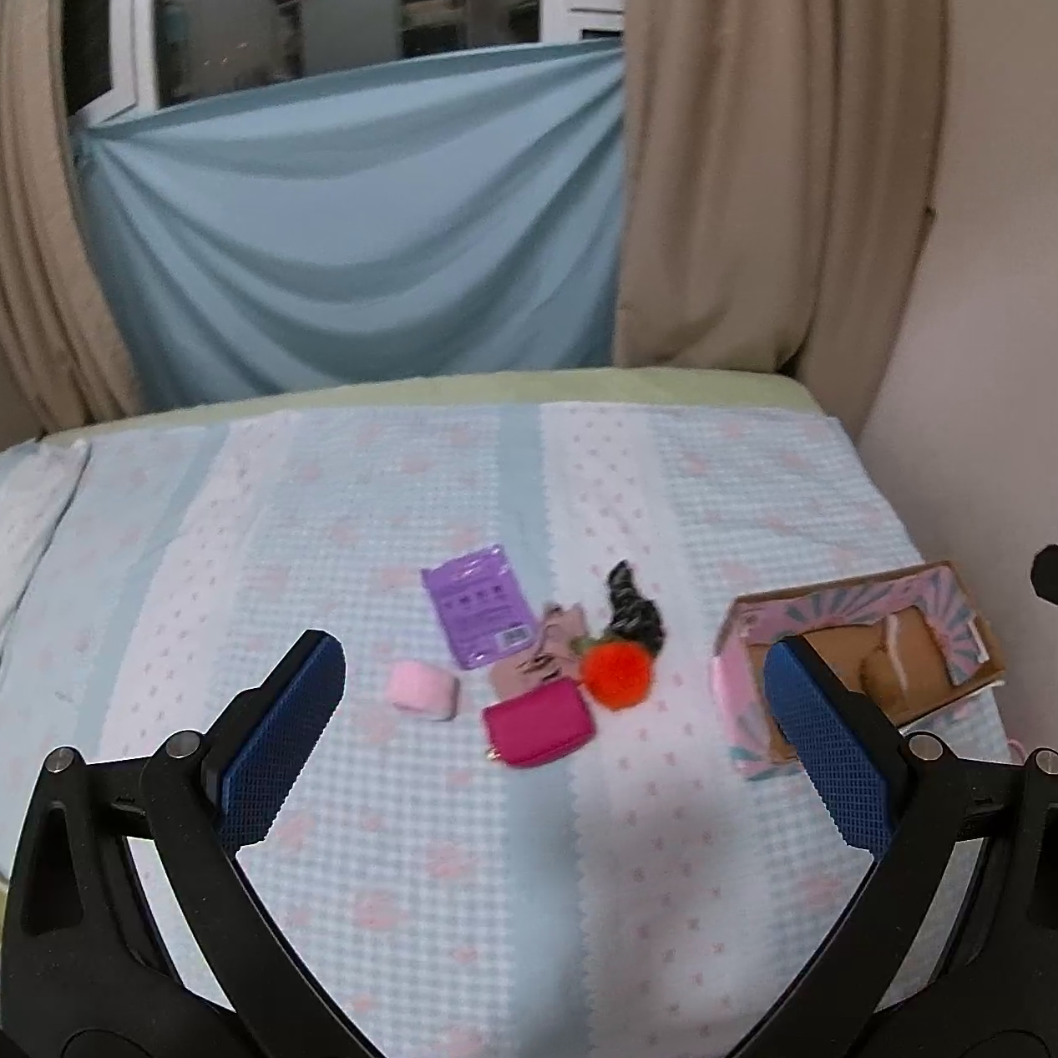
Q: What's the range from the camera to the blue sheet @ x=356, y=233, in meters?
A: The blue sheet @ x=356, y=233 appears at a camera distance of 0.802 m.
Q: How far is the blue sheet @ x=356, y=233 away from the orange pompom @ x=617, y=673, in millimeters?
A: distance from the blue sheet @ x=356, y=233 to the orange pompom @ x=617, y=673 is roughly 856 mm
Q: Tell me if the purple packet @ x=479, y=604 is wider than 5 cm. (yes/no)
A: yes
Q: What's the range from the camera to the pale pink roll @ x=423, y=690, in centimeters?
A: Measured from the camera, the pale pink roll @ x=423, y=690 is 50.4 cm away.
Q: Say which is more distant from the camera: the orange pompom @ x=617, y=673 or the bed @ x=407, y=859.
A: Of the two, the orange pompom @ x=617, y=673 and the bed @ x=407, y=859, the farther is the orange pompom.
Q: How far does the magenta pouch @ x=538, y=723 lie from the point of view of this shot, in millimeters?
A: The z-distance from the camera to the magenta pouch @ x=538, y=723 is 451 mm.
